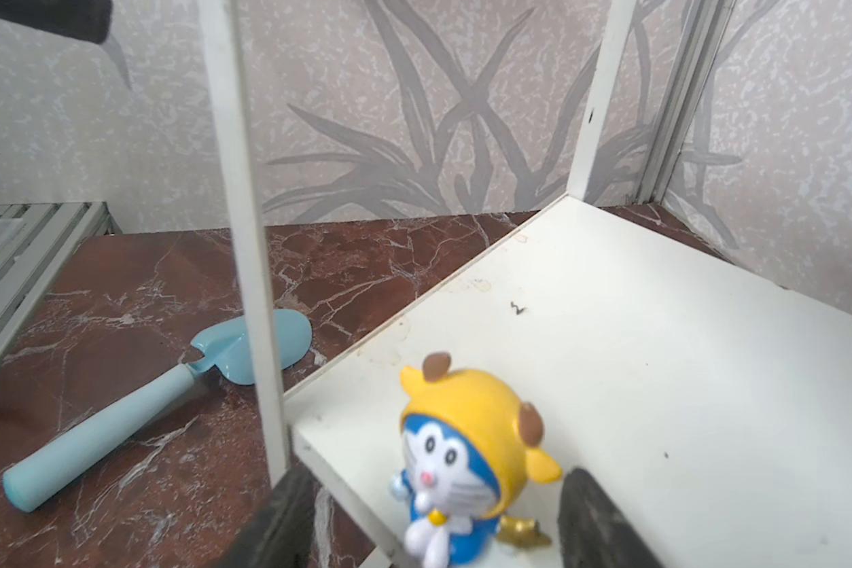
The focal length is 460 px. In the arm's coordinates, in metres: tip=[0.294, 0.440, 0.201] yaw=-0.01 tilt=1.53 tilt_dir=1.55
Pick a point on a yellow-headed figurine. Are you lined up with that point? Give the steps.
Yellow-headed figurine: pixel (471, 433)
Going straight down, the gripper lands at: (425, 488)
Offset right in the image ≈ 0.008 m
Offset up in the image ≈ 0.003 m
Image right, in the arm's axes = (cos(yaw), sin(yaw)) = (cos(-0.01), sin(-0.01)) = (1.000, -0.010)
Image up, in the arm's axes = (-sin(yaw), cos(yaw)) = (0.010, 1.000)
Move = offset right × image right + offset up × image up = 0.008 × (1.000, -0.010) + 0.003 × (0.010, 1.000) = (0.008, 0.003) m
New position = tip + move = (0.294, 0.440) + (0.008, 0.003) = (0.302, 0.443) m
Distance to move = √(0.008² + 0.003²) = 0.009 m
Lined up (within 0.02 m)? 0.009 < 0.02, so yes
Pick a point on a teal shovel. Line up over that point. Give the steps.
Teal shovel: pixel (32, 482)
Going straight down, the gripper lands at: (425, 488)
Offset right in the image ≈ -0.203 m
Offset up in the image ≈ 0.103 m
Image right, in the arm's axes = (cos(yaw), sin(yaw)) = (cos(-0.01), sin(-0.01)) = (1.000, -0.010)
Image up, in the arm's axes = (-sin(yaw), cos(yaw)) = (0.010, 1.000)
Move = offset right × image right + offset up × image up = -0.203 × (1.000, -0.010) + 0.103 × (0.010, 1.000) = (-0.202, 0.105) m
New position = tip + move = (0.294, 0.440) + (-0.202, 0.105) = (0.092, 0.545) m
Distance to move = √((-0.202)² + 0.105²) = 0.228 m
Lined up before moving (within 0.02 m)? 0.228 ≥ 0.02, so no
